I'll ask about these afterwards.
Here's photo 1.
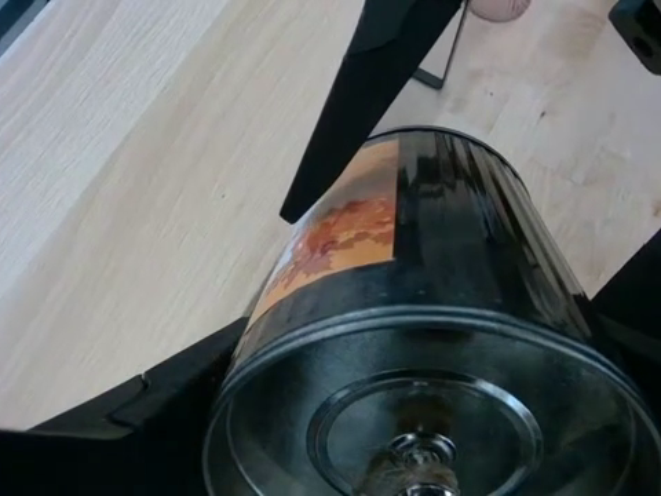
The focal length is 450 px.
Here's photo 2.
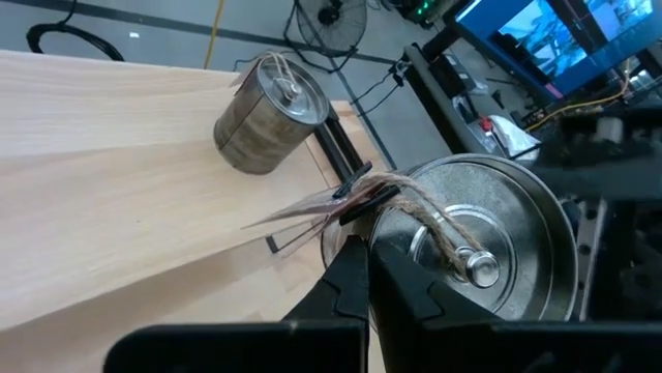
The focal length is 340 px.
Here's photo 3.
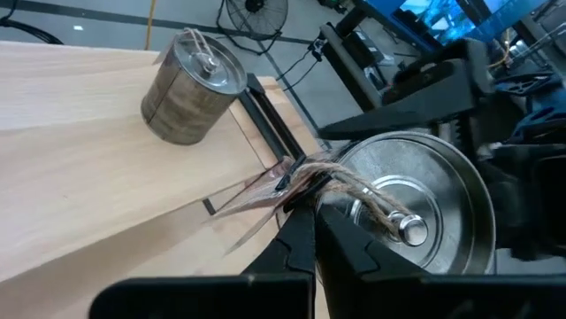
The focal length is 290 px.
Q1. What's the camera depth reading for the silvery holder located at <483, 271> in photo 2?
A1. 11.2 cm

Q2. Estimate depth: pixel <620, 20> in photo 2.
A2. 97.3 cm

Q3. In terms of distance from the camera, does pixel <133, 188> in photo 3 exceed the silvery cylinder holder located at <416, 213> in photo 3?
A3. yep

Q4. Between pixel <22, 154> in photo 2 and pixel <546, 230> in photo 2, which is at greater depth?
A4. pixel <22, 154> in photo 2

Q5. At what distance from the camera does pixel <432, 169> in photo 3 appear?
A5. 12.4 cm

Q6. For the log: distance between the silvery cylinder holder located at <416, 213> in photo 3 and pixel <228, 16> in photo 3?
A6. 275.4 cm

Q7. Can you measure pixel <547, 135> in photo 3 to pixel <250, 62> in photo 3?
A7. 232.6 cm

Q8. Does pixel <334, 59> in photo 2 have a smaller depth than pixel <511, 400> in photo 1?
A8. nope

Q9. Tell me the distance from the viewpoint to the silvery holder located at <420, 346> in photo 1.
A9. 7.7 cm

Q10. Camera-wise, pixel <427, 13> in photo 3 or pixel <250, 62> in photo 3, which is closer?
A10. pixel <427, 13> in photo 3

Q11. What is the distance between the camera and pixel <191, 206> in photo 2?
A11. 28.2 cm

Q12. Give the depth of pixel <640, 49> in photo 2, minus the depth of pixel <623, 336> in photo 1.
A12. 102.7 cm

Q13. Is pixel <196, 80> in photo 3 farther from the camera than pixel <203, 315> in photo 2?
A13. nope

